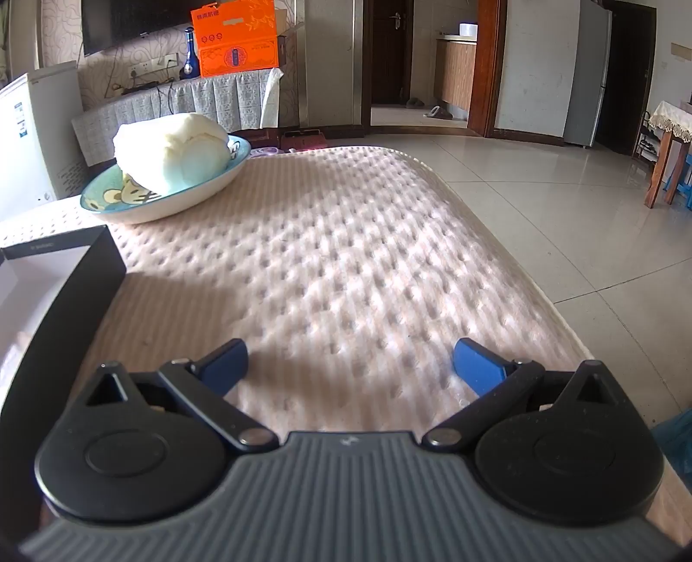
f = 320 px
the spot at pixel (336, 23) vs the spot at pixel (127, 97) farther	The spot at pixel (336, 23).
the spot at pixel (422, 385) vs the spot at pixel (288, 218) farther	The spot at pixel (288, 218).
the spot at pixel (235, 421) vs the spot at pixel (277, 370) farther	The spot at pixel (277, 370).
distance camera to the spot at pixel (597, 220)	131 centimetres.
dist the spot at pixel (127, 97) to the spot at pixel (422, 385)	183 centimetres.
distance the spot at pixel (597, 220) to the spot at pixel (336, 23)	180 centimetres.
